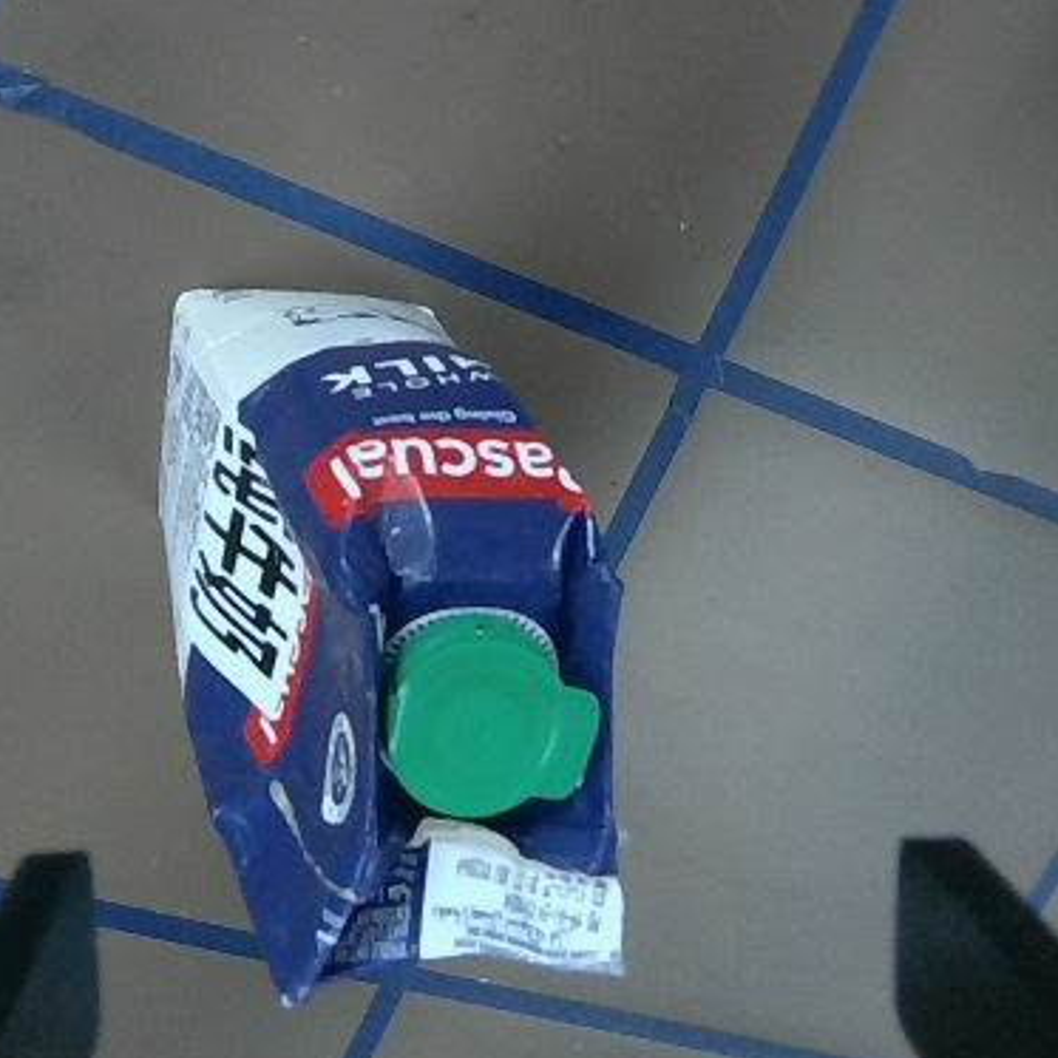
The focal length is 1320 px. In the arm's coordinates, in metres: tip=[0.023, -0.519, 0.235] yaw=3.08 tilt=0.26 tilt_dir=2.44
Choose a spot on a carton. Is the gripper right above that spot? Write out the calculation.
Carton: at (401, 670)
Where the gripper would land: (398, 686)
Error right in the image ≈ 0.001 m
Error up in the image ≈ 0.001 m
Image right, in the arm's axes = (cos(yaw), sin(yaw)) = (cos(3.08), sin(3.08)) = (-0.998, 0.062)
Image up, in the arm's axes = (-sin(yaw), cos(yaw)) = (-0.062, -0.998)
Move = error right * image right + error up * image up = 0.001 * (-0.998, 0.062) + 0.001 * (-0.062, -0.998) = (-0.001, -0.001) m
Goal = tip + move = (0.023, -0.519) + (-0.001, -0.001) = (0.022, -0.520) m
Length of the move = sqrt((-0.001)^2 + (-0.001)^2) = 0.001 m
Lined up (within 0.02 m)? 0.001 < 0.02, so yes
